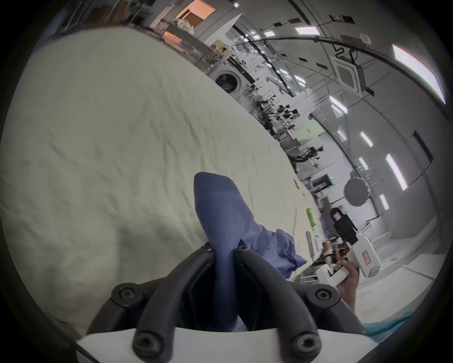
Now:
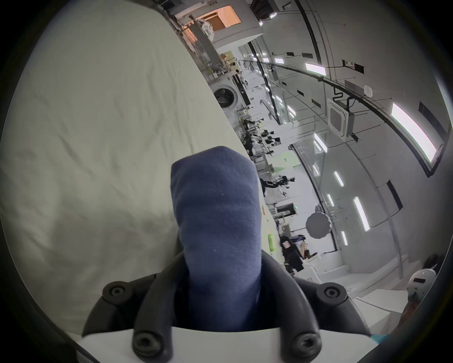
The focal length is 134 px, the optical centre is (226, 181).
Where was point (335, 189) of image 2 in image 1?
[365, 150]
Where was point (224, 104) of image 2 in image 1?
[230, 89]
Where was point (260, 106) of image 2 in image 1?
[268, 84]
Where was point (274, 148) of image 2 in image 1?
[295, 122]
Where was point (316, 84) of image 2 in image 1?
[314, 46]
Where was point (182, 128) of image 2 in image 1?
[173, 108]
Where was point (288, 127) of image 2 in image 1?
[302, 97]
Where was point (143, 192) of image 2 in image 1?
[127, 171]
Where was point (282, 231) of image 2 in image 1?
[322, 204]
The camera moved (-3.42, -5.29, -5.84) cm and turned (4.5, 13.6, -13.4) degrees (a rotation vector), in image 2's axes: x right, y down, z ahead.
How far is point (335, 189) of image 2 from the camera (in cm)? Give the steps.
Same point in image 1: (365, 150)
Lens distortion: too large to triangulate
Depth: about 707.5 cm
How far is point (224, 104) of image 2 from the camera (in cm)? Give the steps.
Same point in image 1: (230, 89)
Lens distortion: too large to triangulate
Depth: about 200.2 cm
